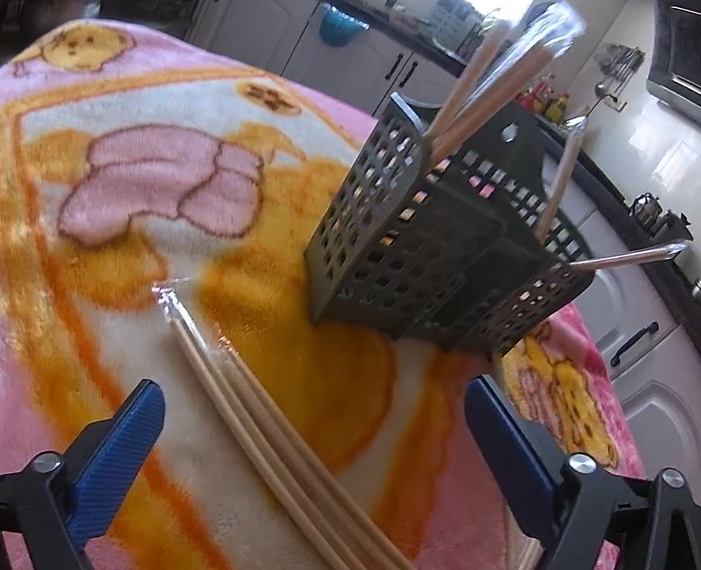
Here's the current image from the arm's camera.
depth of the point at column 178, row 469 (cm) = 12.6
true distance the point at column 477, row 233 to the point at column 43, row 426 (cm) = 21.9
the point at column 315, row 0 depth (cm) = 112.0
the point at column 253, row 531 → the point at column 178, row 469 length (cm) = 3.9
depth order the point at column 477, row 233 vs the point at column 253, row 531 - farther = point at column 477, row 233
the point at column 166, row 68 → the point at column 452, row 404 length (cm) = 45.3
the point at column 452, row 404 camera range (cm) = 23.6
the point at column 166, row 68 camera distance (cm) = 35.7
